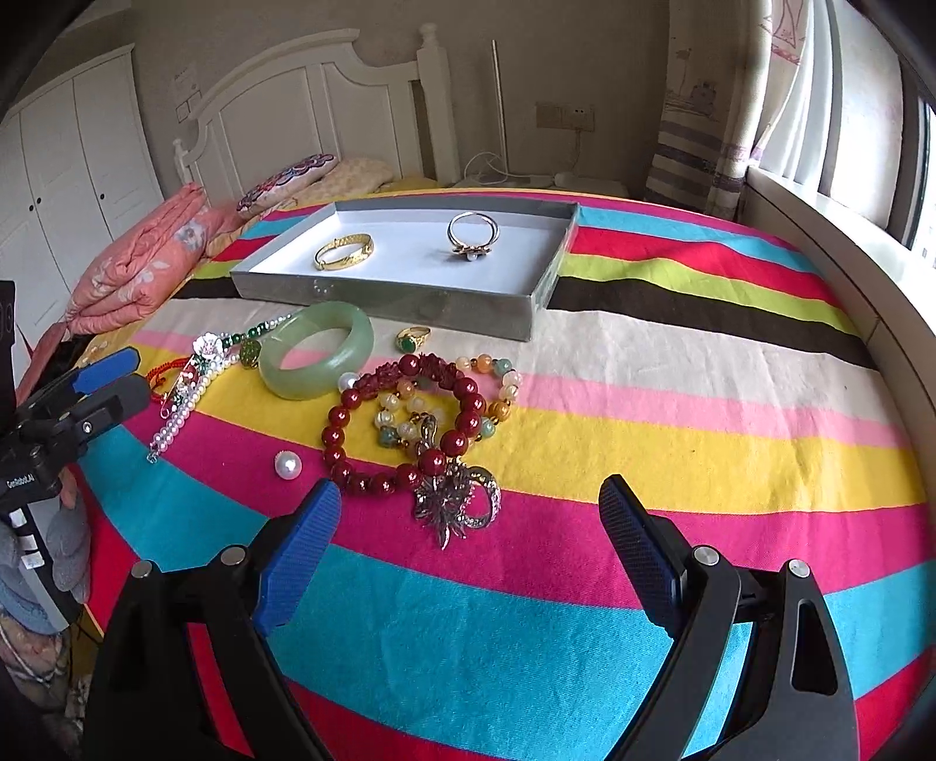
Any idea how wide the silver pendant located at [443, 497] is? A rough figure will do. About 3cm.
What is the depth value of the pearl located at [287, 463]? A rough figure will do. About 16cm.
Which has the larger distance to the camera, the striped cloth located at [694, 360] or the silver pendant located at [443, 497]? The striped cloth.
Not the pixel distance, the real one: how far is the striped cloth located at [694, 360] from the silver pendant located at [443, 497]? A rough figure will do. About 17cm.
